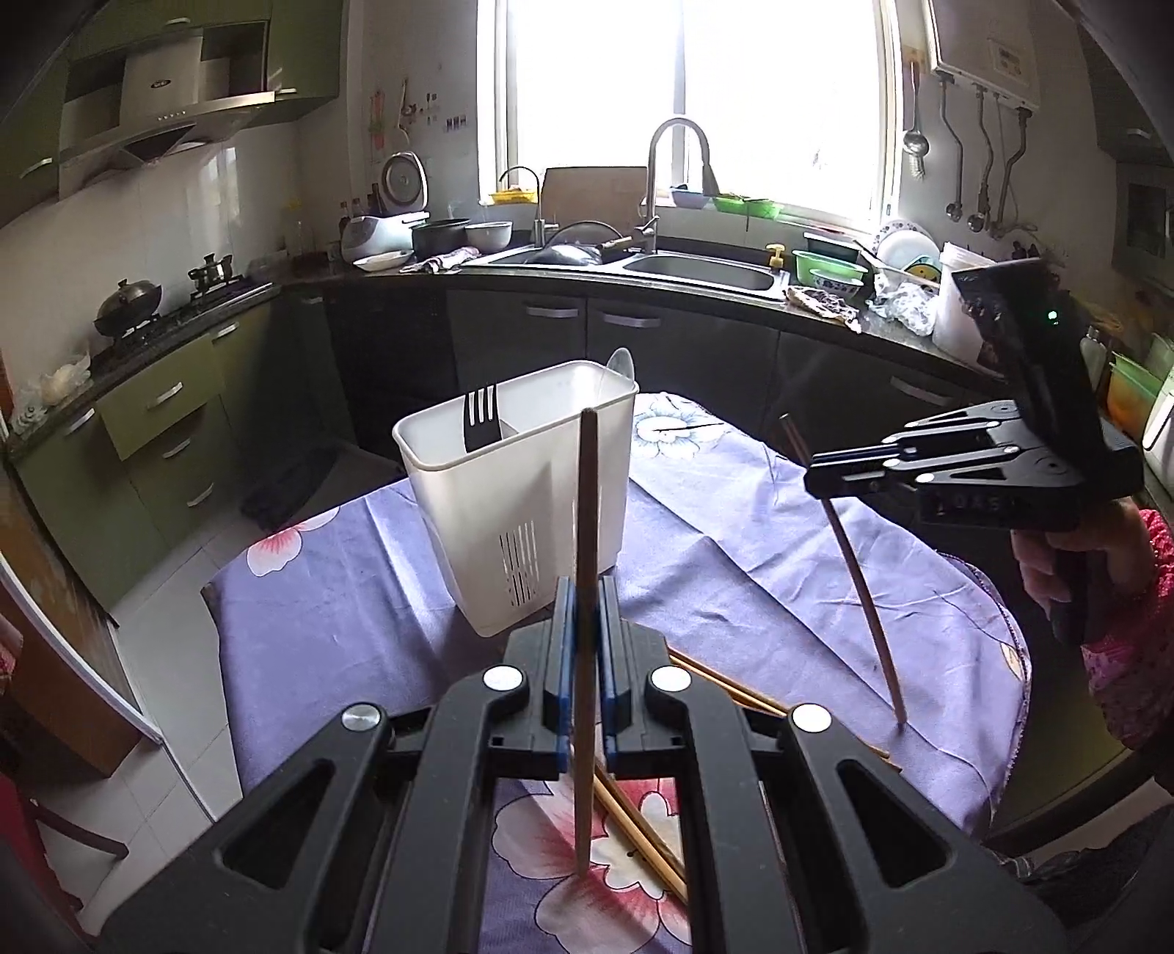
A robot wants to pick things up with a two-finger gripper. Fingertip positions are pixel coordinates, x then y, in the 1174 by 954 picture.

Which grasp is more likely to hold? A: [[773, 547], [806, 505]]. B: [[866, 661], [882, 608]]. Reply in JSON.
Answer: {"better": "B", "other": "slips"}

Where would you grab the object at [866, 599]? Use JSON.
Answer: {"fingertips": [[857, 659], [883, 608]]}

